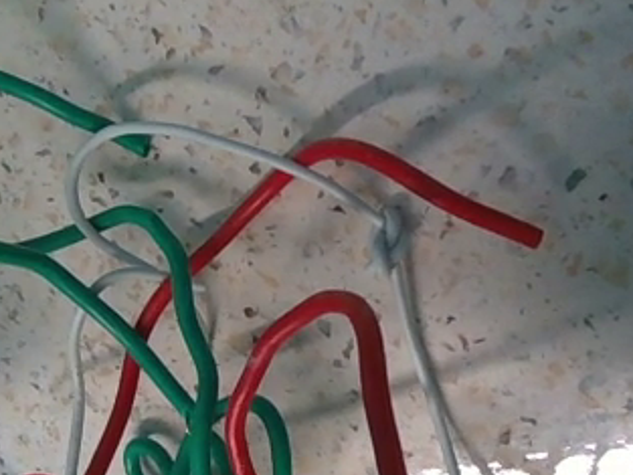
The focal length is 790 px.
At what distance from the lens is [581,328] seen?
4.35 inches

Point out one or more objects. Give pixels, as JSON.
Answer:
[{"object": "red cable", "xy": [377, 385]}]

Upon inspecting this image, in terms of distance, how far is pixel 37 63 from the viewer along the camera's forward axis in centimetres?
14.4

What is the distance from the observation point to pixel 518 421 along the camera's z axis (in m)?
0.119

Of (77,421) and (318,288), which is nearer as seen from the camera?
(318,288)

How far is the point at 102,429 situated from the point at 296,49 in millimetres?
89

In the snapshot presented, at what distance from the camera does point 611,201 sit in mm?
104

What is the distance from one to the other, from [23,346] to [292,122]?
0.081m

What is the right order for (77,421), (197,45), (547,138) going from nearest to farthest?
(547,138) < (197,45) < (77,421)

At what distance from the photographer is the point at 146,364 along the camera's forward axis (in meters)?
0.143

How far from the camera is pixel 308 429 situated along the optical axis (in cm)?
13.9

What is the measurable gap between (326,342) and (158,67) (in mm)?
52

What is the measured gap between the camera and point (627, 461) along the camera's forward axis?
0.112 m

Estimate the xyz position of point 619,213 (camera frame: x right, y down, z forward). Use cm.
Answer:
(4.1, -0.3, 10.4)

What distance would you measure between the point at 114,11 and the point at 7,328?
2.82 inches

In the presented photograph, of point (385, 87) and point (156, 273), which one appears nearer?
point (385, 87)

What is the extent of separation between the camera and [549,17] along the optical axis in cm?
10.1

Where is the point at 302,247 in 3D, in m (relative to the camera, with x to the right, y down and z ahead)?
(-0.002, 0.002, 0.129)
